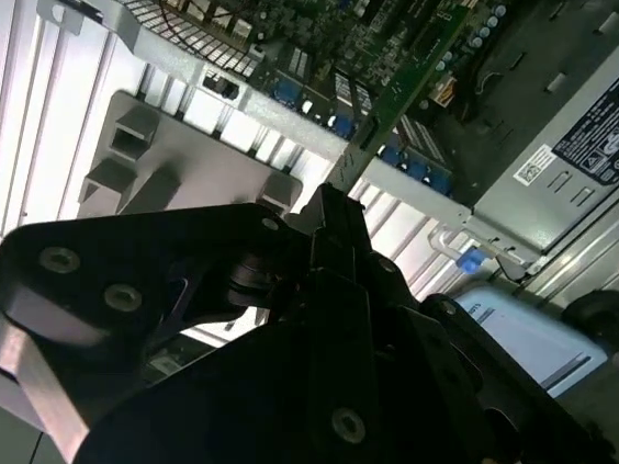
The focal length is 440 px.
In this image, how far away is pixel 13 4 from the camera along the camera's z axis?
1.240 ft

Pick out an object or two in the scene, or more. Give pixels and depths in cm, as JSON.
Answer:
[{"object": "ram", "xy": [419, 74], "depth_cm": 15.6}]

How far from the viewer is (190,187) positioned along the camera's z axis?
462 millimetres

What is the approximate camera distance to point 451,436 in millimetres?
70

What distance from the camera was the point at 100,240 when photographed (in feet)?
0.267

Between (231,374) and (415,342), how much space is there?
0.131 ft

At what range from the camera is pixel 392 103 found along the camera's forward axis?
0.534ft

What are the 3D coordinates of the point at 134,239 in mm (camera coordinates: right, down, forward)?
(-35, 2, 86)

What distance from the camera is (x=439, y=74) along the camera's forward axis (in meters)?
0.375

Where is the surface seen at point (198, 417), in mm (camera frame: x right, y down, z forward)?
(-16, 27, 62)

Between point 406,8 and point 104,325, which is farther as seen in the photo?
point 406,8

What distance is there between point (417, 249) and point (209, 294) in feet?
1.388

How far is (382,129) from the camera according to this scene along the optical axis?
0.161 meters

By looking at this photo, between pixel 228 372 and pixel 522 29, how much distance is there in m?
0.357

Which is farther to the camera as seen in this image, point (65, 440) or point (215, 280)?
point (215, 280)

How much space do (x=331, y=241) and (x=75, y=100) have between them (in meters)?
0.405

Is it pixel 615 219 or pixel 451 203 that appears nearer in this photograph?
pixel 451 203

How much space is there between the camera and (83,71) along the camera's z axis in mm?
407
